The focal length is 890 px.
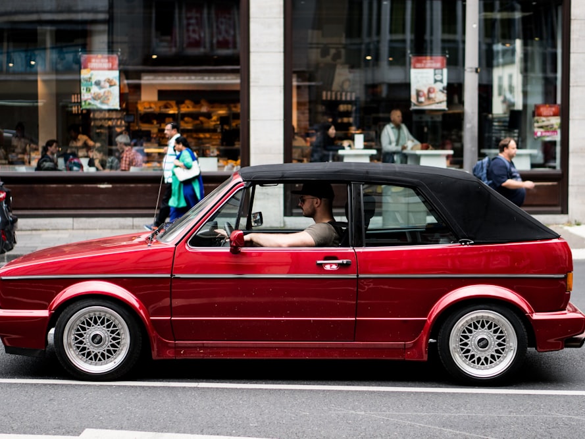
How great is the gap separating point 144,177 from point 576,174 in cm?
809

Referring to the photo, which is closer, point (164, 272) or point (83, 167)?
point (164, 272)

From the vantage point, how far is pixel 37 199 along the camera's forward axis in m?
16.4

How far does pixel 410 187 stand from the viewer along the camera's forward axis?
6400 millimetres

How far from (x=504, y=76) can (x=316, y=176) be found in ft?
38.4

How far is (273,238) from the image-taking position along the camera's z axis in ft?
21.0

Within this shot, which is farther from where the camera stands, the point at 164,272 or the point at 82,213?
the point at 82,213

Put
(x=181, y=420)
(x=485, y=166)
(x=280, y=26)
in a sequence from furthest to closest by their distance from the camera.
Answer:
(x=280, y=26)
(x=485, y=166)
(x=181, y=420)

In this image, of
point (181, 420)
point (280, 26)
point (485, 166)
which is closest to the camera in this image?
point (181, 420)

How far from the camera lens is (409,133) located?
55.8ft

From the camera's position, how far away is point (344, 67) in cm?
1688

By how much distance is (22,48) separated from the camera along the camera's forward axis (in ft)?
55.0

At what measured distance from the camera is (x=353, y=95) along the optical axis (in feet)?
55.4

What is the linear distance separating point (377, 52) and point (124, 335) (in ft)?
38.6

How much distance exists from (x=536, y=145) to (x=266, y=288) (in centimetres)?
1218

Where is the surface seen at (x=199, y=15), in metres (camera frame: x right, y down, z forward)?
(-1.75, -3.81, 16.63)

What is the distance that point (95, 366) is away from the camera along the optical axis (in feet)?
20.8

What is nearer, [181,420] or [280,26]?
[181,420]

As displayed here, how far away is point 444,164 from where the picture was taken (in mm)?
16925

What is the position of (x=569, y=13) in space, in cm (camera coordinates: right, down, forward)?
(518, -385, 1667)

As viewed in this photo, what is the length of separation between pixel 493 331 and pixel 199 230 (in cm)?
220

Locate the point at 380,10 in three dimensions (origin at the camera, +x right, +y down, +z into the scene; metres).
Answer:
(1.68, -3.97, 16.96)

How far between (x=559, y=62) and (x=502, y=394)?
40.1 ft
